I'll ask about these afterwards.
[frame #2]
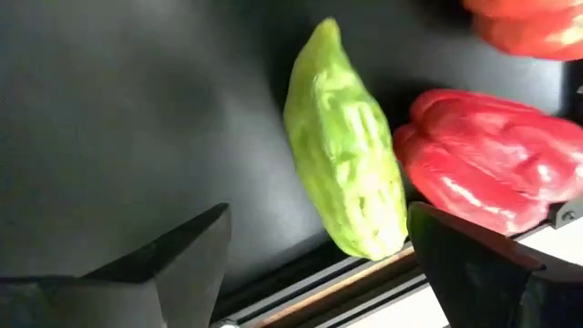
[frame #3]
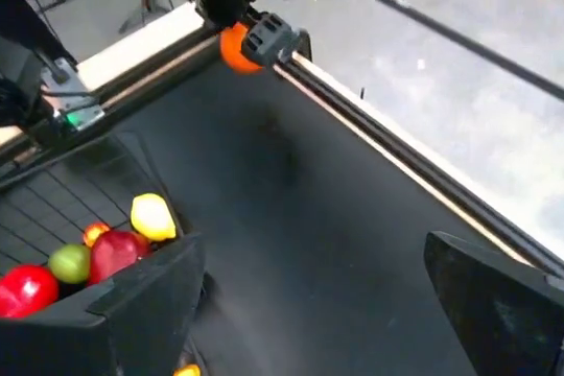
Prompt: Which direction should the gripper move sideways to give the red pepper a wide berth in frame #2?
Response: Left.

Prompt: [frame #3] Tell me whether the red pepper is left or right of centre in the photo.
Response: Left.

